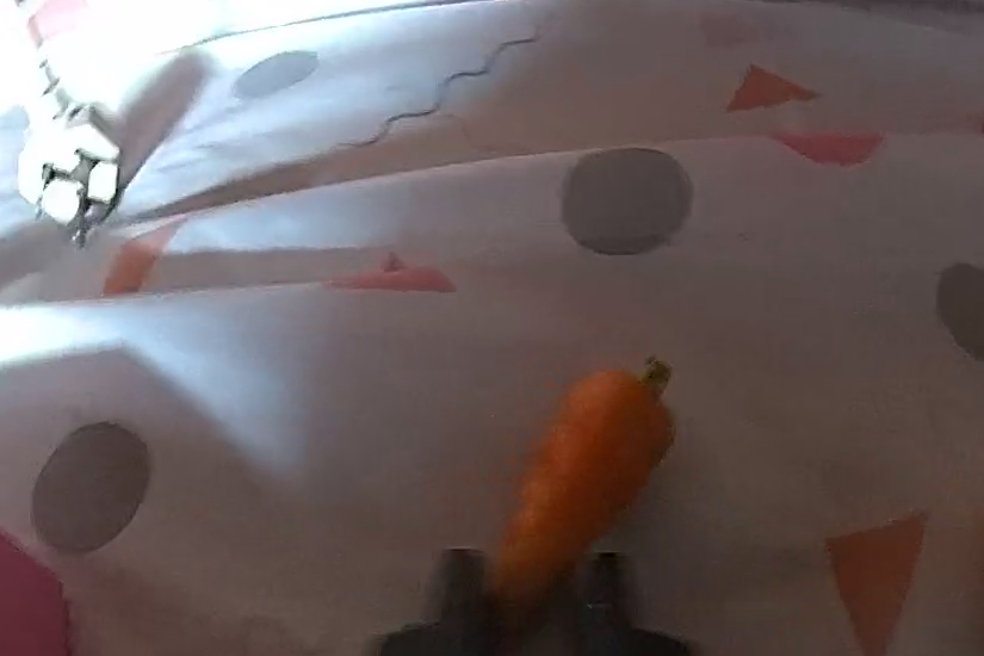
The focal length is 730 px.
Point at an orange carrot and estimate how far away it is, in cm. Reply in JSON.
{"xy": [610, 429], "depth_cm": 12.3}
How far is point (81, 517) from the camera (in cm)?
12.7
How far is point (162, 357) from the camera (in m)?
0.144
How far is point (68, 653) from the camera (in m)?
0.111
